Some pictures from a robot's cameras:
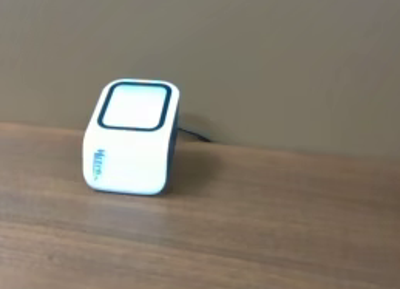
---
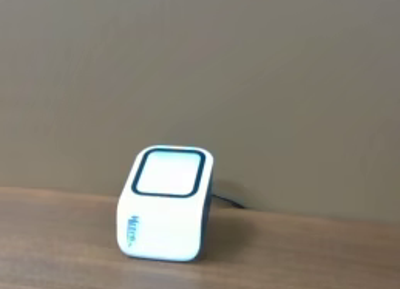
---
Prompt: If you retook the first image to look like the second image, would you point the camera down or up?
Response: up

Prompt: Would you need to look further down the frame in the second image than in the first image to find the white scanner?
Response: yes

